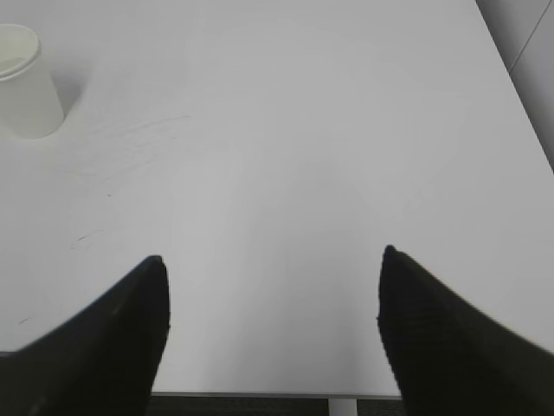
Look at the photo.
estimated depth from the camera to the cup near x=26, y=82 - 373 millimeters
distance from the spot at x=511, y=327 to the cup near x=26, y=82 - 455 millimeters
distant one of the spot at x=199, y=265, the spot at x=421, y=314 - The spot at x=199, y=265
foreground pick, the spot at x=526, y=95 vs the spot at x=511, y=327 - The spot at x=511, y=327
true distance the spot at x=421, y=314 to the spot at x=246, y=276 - 272 millimeters
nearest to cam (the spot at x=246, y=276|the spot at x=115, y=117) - The spot at x=246, y=276
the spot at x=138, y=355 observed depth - 94 millimeters
